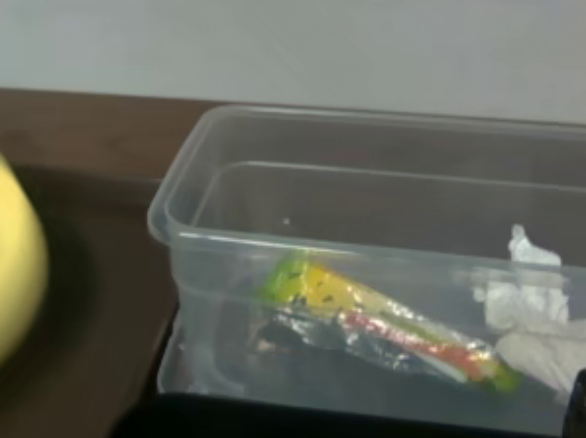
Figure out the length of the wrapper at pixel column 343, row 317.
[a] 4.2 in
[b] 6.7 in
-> a
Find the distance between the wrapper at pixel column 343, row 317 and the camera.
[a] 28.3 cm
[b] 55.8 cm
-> a
